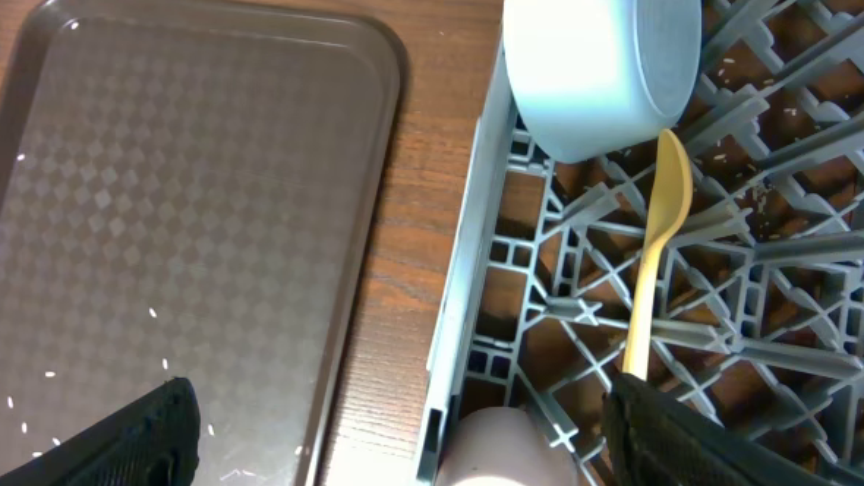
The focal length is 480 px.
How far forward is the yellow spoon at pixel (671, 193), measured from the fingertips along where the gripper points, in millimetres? 136 mm
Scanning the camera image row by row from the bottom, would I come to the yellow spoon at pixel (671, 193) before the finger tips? no
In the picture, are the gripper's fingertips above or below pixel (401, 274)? below
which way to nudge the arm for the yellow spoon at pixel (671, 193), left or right right
